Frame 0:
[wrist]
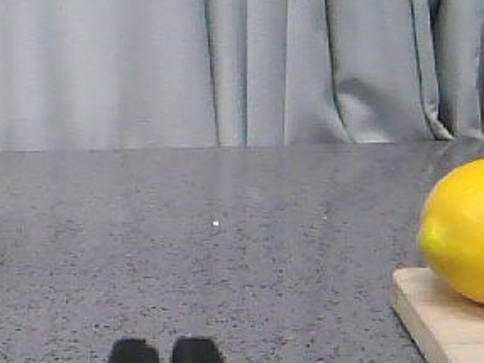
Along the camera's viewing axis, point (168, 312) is 416 millimeters out.
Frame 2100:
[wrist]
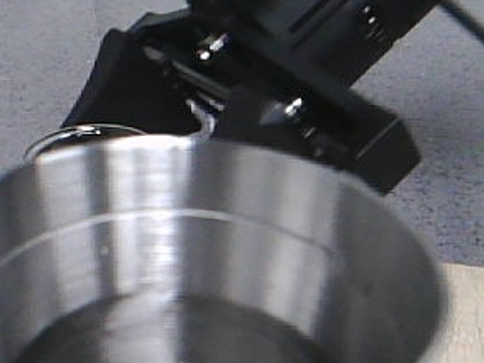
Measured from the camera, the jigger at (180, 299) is 100 millimeters away.
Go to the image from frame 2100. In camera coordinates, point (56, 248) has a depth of 95 millimeters.
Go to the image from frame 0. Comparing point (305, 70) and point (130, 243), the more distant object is point (305, 70).
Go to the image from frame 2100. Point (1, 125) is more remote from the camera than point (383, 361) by 382 millimeters.
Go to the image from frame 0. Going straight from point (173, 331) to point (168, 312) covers 21 millimeters.
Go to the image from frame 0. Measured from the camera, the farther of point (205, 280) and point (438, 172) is point (438, 172).
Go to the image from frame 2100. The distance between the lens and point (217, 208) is 97 millimeters.
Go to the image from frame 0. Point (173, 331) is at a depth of 396 millimeters.
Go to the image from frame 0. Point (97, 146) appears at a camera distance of 731 millimeters.
